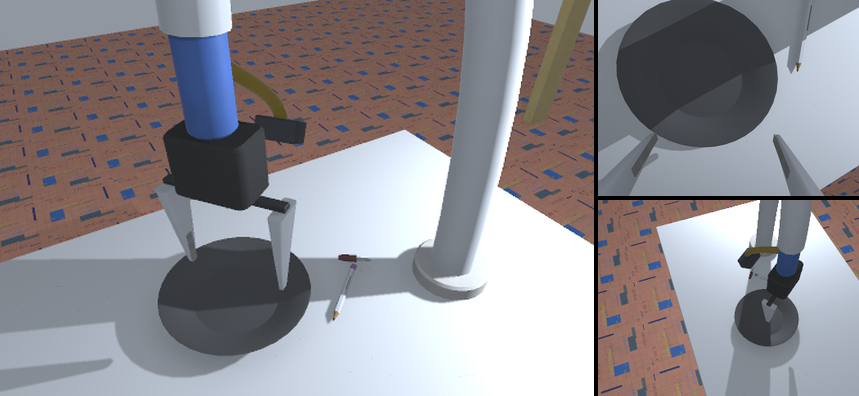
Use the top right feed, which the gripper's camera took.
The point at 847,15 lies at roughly 16.2 centimeters from the camera.
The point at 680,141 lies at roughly 20.8 centimeters from the camera.
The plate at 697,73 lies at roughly 18.2 centimeters from the camera.
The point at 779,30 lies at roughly 16.7 centimeters from the camera.
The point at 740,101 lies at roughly 20.0 centimeters from the camera.
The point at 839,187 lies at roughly 188.0 centimeters from the camera.
